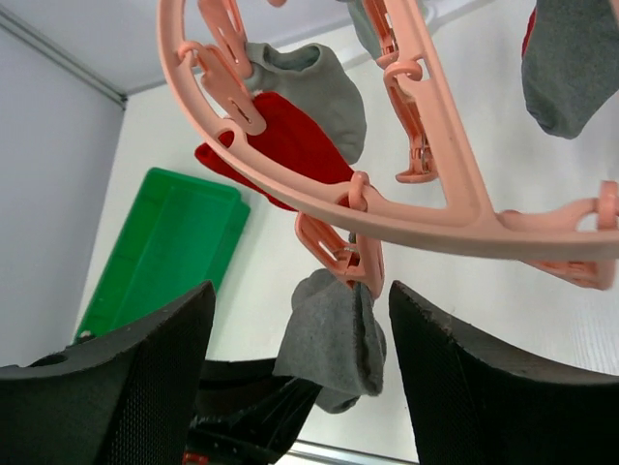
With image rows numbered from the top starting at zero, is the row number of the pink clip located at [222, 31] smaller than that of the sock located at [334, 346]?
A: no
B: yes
B
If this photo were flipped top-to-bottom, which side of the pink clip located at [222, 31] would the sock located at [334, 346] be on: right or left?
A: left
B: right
B
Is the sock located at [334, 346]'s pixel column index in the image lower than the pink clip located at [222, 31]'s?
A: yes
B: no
B
